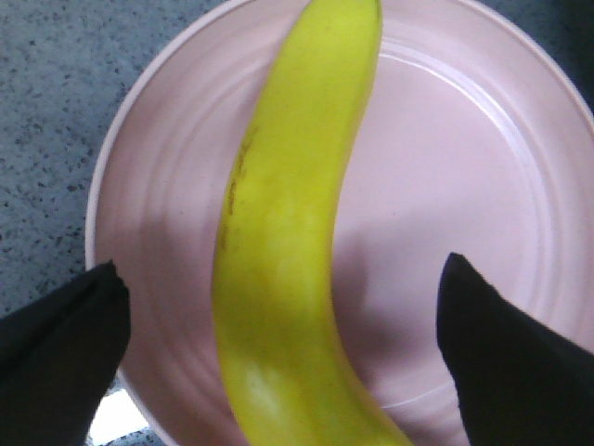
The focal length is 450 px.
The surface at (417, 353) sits 18 centimetres from the camera.
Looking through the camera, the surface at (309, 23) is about 16 centimetres away.
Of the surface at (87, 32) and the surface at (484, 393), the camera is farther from the surface at (87, 32).
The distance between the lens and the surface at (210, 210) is 18 centimetres.
